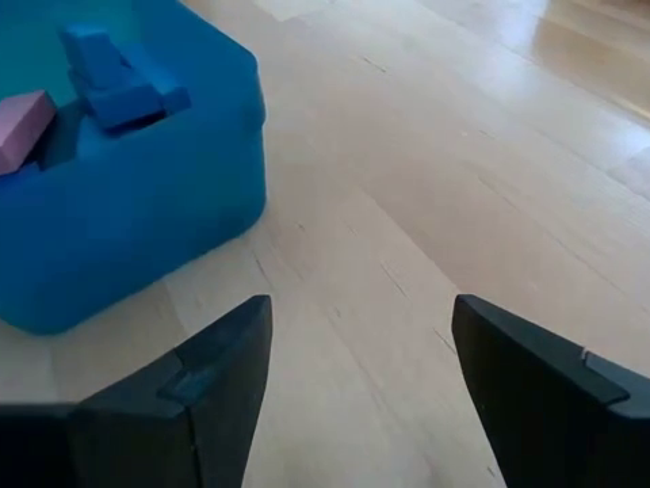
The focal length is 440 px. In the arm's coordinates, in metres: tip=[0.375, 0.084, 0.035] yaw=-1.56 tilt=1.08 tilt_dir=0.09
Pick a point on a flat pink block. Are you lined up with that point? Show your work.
Flat pink block: at (3, 130)
Spot straight below the gripper: (380, 389)
Error right in the picture ≈ -0.164 m
Error up in the picture ≈ 0.115 m
Picture right, in the arm's axes = (cos(yaw), sin(yaw)) = (cos(-1.56), sin(-1.56)) = (0.011, -1.000)
Picture up, in the arm's axes = (-sin(yaw), cos(yaw)) = (1.000, 0.011)
Move = error right * picture right + error up * picture up = -0.164 * (0.011, -1.000) + 0.115 * (1.000, 0.011) = (0.113, 0.165) m
Target = tip + move = (0.375, 0.084) + (0.113, 0.165) = (0.488, 0.249) m
Distance to move = sqrt(0.113^2 + 0.165^2) = 0.200 m
Lined up (within 0.02 m)? 0.200 >= 0.02, so no
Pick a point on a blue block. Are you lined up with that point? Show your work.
Blue block: at (111, 79)
Spot straight below the gripper: (380, 389)
Error right in the picture ≈ -0.118 m
Error up in the picture ≈ 0.144 m
Picture right, in the arm's axes = (cos(yaw), sin(yaw)) = (cos(-1.56), sin(-1.56)) = (0.011, -1.000)
Picture up, in the arm's axes = (-sin(yaw), cos(yaw)) = (1.000, 0.011)
Move = error right * picture right + error up * picture up = -0.118 * (0.011, -1.000) + 0.144 * (1.000, 0.011) = (0.143, 0.120) m
Target = tip + move = (0.375, 0.084) + (0.143, 0.120) = (0.518, 0.204) m
Distance to move = sqrt(0.143^2 + 0.120^2) = 0.187 m
Lined up (within 0.02 m)? 0.187 >= 0.02, so no
